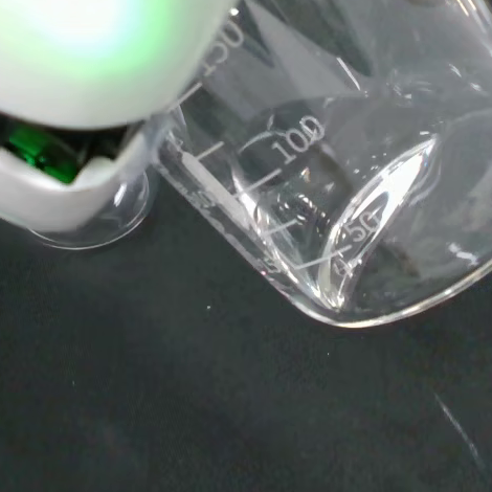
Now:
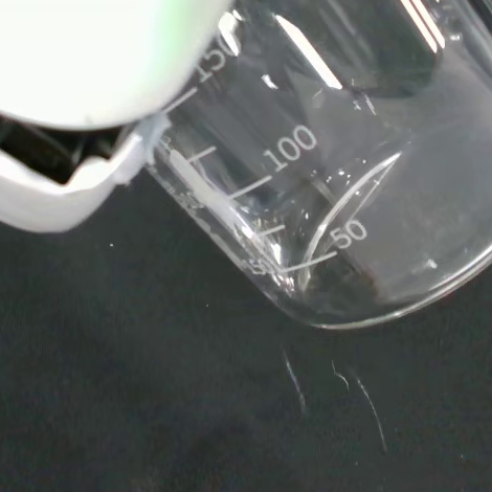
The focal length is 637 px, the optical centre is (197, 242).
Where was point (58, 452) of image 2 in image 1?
out of view
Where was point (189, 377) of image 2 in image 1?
[310, 450]
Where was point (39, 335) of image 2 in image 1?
[134, 423]
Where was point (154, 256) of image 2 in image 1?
[243, 323]
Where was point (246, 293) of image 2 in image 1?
[357, 346]
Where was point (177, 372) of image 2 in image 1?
[294, 446]
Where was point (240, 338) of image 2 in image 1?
[361, 398]
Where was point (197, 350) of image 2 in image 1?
[312, 418]
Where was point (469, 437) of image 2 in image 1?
out of view
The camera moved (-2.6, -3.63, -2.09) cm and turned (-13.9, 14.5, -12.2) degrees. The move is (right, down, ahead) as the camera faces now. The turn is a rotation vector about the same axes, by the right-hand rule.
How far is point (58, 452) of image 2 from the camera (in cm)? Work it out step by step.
Match in image 1: out of view, so can't triangulate
Estimated depth: about 22.9 cm
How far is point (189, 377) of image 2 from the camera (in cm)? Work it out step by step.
Match in image 1: (310, 450)
Lens distortion: small
With the camera's turn undone = (310, 450) rotated by (13.9, -14.5, 12.2) degrees = (118, 289)
Parallax in y = 289 - 377 = -88 px
Pixels from centre = 289 - 242 = 47 px
Depth = (focal length * move down - pixels from centre * move ahead) / parallax = (637 * (-3.63) - 47 * (-2.09)) / (-88) = (-2312.31 - (-98.23)) / (-88) = -2214.08 / (-88) = 25.2 cm
